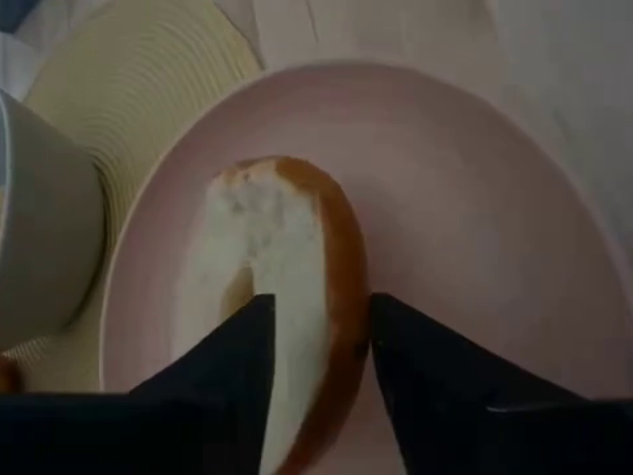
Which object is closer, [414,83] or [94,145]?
[414,83]

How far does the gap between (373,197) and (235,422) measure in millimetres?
110

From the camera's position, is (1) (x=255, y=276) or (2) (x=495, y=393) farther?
(1) (x=255, y=276)

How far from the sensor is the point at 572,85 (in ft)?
0.426

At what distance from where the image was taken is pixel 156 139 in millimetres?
238

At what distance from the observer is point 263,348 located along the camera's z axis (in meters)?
0.082

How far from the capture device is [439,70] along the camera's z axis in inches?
6.04

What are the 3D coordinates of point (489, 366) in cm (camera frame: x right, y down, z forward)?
(2.8, 2.1, 7.0)

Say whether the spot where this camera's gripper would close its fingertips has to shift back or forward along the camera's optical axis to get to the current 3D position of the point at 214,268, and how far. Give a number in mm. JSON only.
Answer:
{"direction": "forward", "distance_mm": 43}

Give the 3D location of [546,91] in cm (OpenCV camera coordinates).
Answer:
(7.0, -4.4, 13.3)

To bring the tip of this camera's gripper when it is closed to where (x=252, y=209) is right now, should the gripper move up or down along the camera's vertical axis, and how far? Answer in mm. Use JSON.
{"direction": "up", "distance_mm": 29}

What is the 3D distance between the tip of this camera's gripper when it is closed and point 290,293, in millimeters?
12

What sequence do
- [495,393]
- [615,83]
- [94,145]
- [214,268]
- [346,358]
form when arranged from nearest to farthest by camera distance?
1. [495,393]
2. [346,358]
3. [615,83]
4. [214,268]
5. [94,145]

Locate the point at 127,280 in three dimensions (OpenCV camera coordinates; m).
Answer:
(-0.090, 0.020, 0.198)

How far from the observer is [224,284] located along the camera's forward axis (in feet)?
0.479

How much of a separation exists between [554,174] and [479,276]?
0.119 ft

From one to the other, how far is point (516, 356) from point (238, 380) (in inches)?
3.72

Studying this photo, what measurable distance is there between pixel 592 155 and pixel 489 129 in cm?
2.9

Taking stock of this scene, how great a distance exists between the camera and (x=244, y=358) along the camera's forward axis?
69 mm

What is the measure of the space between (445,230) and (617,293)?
0.161 ft

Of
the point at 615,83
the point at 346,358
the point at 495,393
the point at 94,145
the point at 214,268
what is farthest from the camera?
the point at 94,145

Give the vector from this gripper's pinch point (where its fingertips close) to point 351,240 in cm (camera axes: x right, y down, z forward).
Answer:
(0.6, -1.9, 0.2)

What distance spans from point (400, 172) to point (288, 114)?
5.1cm

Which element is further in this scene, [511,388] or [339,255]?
[339,255]

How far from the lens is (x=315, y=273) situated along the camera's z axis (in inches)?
4.29

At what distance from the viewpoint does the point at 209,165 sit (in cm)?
18.9

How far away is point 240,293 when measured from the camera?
138 mm
